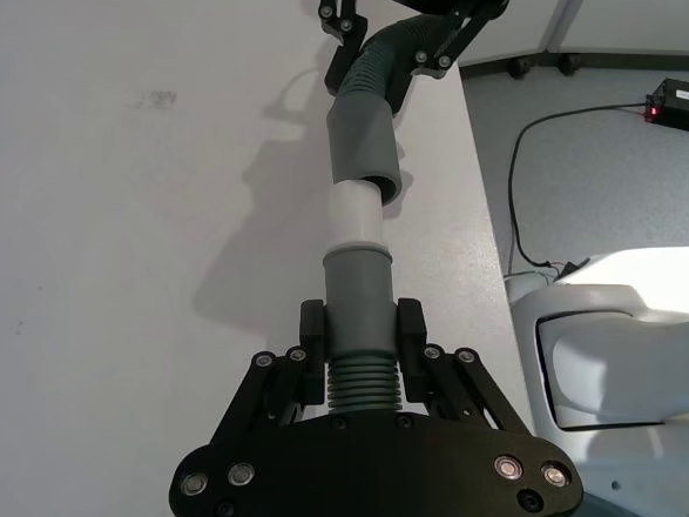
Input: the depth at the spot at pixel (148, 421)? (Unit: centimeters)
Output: Along the camera's viewing axis, the spot at pixel (148, 421) is 22.8 cm out.
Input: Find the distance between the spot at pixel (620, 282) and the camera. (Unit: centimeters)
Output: In camera coordinates, the spot at pixel (620, 282) has a depth of 73.8 cm.
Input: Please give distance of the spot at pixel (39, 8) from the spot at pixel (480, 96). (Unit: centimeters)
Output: The spot at pixel (39, 8) and the spot at pixel (480, 96) sit about 107.5 cm from each other.
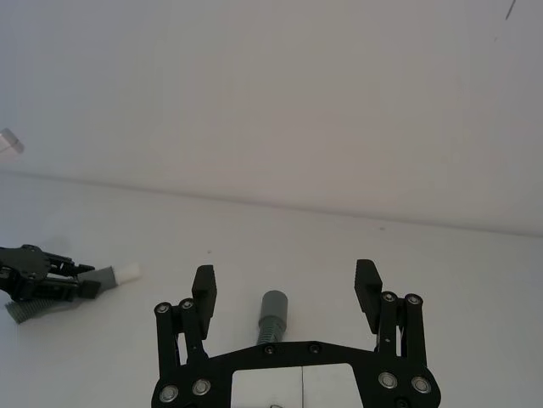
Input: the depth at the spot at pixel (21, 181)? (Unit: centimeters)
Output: Along the camera's viewing axis, the spot at pixel (21, 181) is 61.6 cm out.
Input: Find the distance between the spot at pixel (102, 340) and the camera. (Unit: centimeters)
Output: In camera coordinates, the spot at pixel (102, 340) has a depth of 32.3 cm.
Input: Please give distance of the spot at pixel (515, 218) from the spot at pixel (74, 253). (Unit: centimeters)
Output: The spot at pixel (515, 218) and the spot at pixel (74, 253) sit about 67.4 cm from each other.
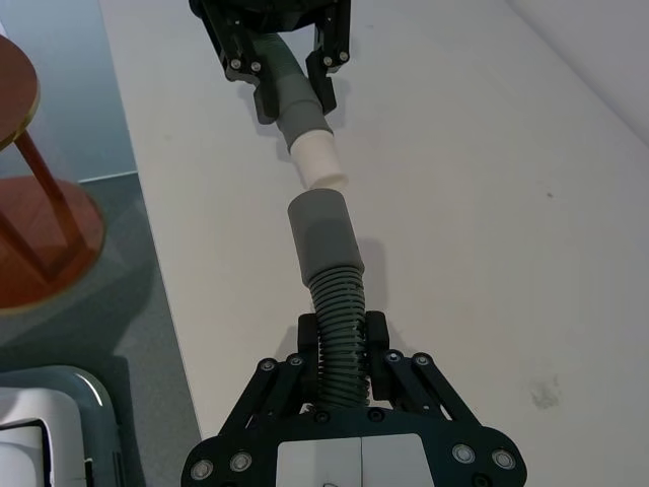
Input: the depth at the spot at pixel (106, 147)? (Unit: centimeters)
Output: Along the camera's viewing axis, the spot at pixel (106, 147) is 104.3 cm out.
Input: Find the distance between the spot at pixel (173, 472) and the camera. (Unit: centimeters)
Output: In camera coordinates, the spot at pixel (173, 472) has a depth of 80.3 cm.
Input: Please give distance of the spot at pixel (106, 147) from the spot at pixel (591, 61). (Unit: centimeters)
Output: The spot at pixel (106, 147) and the spot at pixel (591, 61) sit about 106.3 cm from each other.
